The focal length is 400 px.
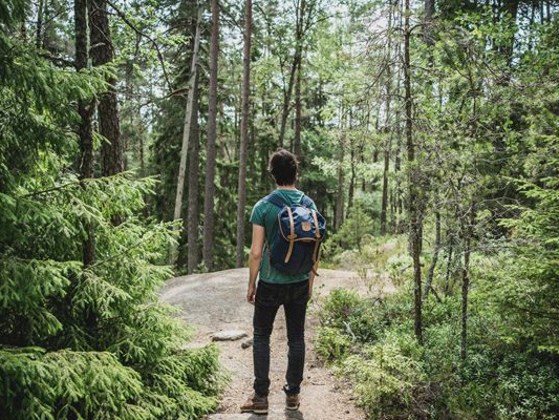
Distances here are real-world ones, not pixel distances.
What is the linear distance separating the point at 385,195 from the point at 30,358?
23.0m

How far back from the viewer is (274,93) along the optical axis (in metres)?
22.3

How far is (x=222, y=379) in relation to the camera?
485 centimetres

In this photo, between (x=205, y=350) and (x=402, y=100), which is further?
(x=402, y=100)

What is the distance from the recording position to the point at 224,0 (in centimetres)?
1641

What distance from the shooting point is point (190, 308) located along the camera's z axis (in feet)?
31.6

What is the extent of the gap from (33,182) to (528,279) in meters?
5.68

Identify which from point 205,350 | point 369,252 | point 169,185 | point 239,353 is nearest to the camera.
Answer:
point 205,350

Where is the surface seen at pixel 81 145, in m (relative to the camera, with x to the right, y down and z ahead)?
(-1.83, -0.60, 3.67)

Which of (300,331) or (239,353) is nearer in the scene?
(300,331)

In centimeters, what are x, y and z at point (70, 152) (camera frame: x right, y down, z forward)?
(-187, -51, 357)

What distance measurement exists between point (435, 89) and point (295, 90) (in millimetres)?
12882

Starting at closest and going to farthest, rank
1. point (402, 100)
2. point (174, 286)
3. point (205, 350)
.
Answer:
point (205, 350)
point (402, 100)
point (174, 286)

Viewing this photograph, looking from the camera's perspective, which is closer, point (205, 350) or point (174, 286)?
point (205, 350)

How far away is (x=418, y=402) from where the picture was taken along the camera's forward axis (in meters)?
4.52

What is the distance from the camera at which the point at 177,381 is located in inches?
157

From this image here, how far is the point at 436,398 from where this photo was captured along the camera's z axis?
455 cm

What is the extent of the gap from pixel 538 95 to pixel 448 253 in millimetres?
2323

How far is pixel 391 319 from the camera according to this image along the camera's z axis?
278 inches

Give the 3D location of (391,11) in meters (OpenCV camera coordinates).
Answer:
(1.63, -2.88, 5.73)

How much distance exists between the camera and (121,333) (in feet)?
12.5

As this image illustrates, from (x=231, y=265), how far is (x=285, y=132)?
8.72 metres

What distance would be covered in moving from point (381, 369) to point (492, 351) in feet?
6.18
